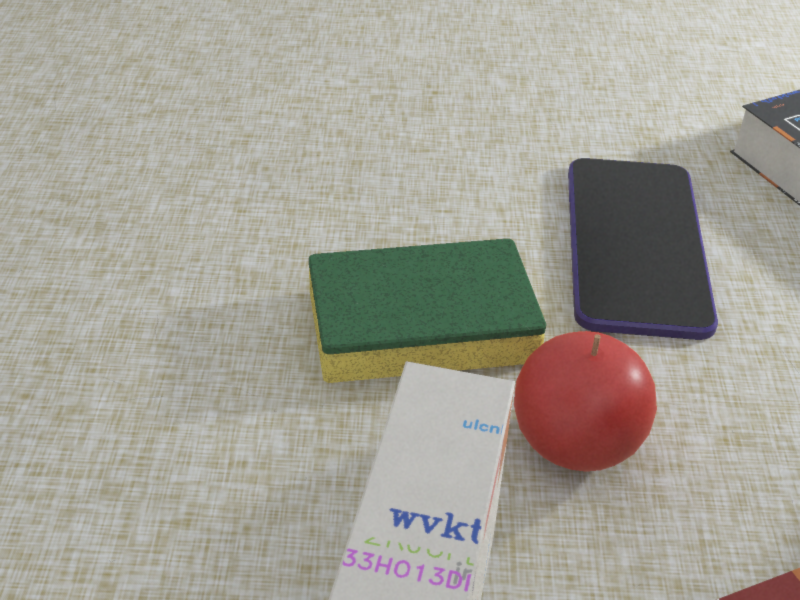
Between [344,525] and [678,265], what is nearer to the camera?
[344,525]

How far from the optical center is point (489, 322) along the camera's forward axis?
1.690 feet

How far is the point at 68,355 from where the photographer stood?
20.75 inches

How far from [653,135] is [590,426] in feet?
0.993

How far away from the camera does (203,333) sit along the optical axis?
1.776 ft

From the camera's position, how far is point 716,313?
55.3 centimetres

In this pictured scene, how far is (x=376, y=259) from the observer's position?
548 millimetres

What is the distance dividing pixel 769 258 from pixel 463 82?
0.244m

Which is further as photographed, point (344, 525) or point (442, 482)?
point (344, 525)

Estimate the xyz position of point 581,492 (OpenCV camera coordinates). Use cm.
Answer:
(7.9, 8.4, 47.2)

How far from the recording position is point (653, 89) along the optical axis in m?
0.734

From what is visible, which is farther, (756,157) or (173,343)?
(756,157)

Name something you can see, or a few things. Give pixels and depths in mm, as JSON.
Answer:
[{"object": "sponge", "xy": [423, 309], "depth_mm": 521}]

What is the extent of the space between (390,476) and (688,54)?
522mm

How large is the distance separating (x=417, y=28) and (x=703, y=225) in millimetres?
281

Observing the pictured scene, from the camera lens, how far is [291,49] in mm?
762

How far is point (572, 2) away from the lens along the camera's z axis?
0.829 m

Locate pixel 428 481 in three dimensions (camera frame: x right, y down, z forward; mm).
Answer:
(9, 59, 353)
